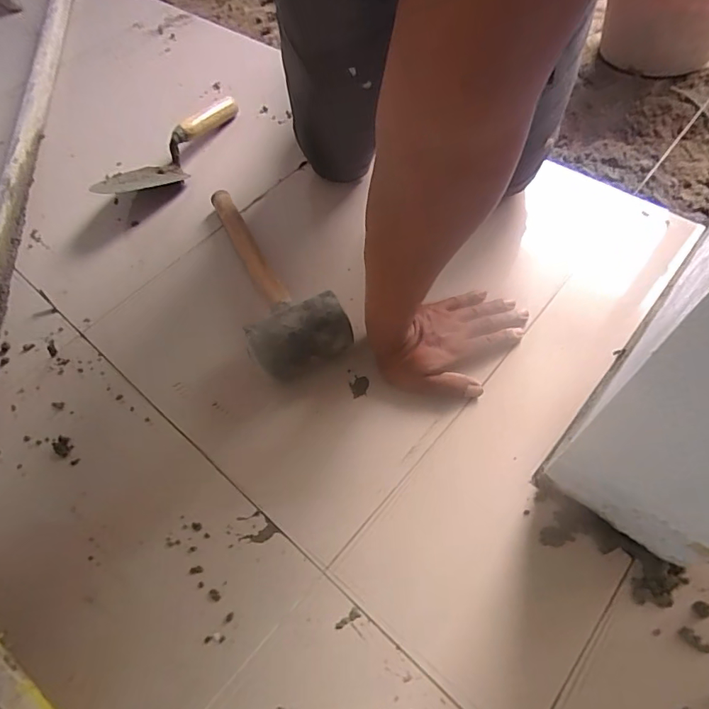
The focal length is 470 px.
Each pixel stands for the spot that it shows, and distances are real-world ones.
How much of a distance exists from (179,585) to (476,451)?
0.30m

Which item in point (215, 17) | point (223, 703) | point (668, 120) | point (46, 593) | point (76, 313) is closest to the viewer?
point (223, 703)

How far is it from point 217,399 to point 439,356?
24.3cm

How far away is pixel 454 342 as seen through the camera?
1.623 ft

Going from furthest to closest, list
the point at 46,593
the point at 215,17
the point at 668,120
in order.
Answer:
1. the point at 215,17
2. the point at 668,120
3. the point at 46,593

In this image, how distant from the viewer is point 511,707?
0.36 meters

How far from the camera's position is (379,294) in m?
0.43

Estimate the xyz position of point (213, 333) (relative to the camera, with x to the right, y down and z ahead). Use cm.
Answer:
(-16.5, -2.5, 55.4)

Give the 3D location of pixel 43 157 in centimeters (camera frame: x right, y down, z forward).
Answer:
(-49.8, -31.5, 75.6)

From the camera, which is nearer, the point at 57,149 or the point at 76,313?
the point at 76,313

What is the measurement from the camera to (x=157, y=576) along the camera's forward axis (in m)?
0.42

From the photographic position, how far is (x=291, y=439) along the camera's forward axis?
48.5 cm

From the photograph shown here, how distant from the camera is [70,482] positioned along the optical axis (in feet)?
1.54

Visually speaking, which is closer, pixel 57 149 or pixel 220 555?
pixel 220 555

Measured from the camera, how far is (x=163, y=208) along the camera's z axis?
0.68m

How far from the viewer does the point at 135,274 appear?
0.62m

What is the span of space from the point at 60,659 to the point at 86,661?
0.076 ft

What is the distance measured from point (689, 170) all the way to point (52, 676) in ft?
3.09

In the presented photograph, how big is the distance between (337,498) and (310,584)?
3.02 inches

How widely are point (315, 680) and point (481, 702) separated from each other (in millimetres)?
128

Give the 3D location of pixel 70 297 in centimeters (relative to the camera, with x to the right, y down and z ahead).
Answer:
(-36.1, -7.3, 60.0)

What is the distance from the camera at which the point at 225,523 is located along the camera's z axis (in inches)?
17.30
